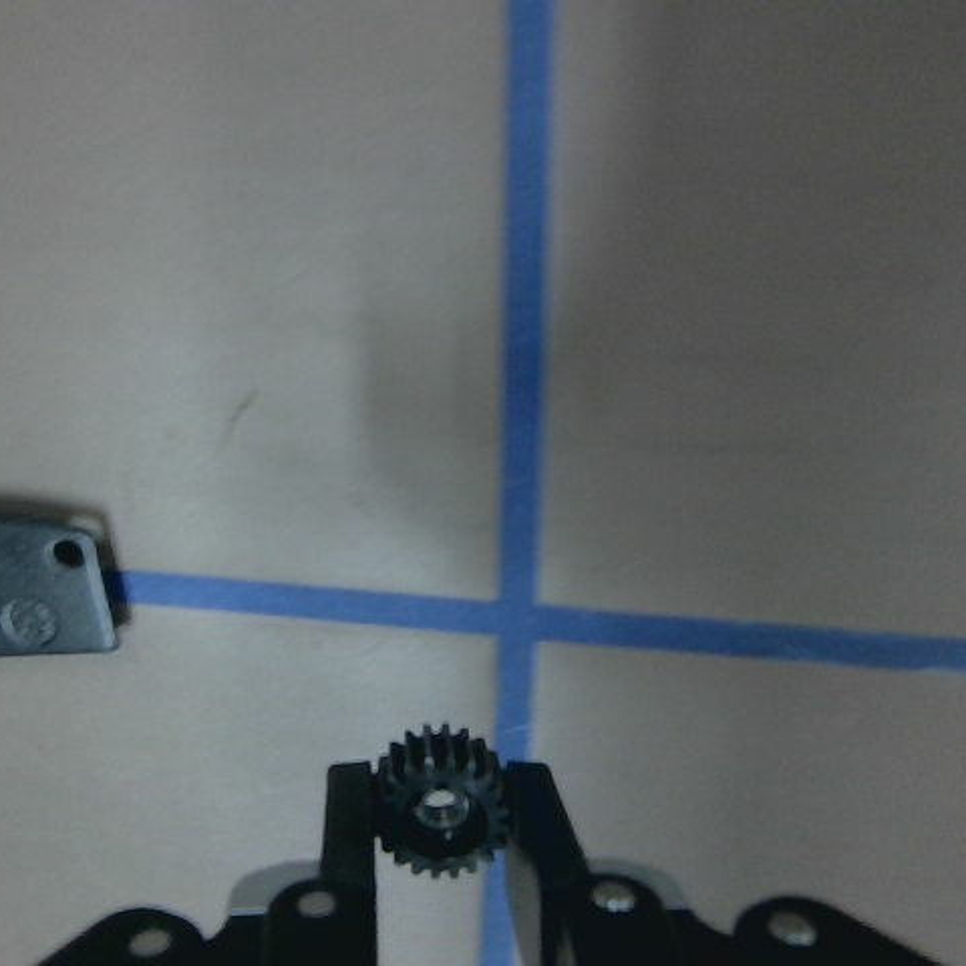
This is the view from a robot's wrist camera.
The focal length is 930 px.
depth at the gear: 142 millimetres
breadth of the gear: 19 millimetres
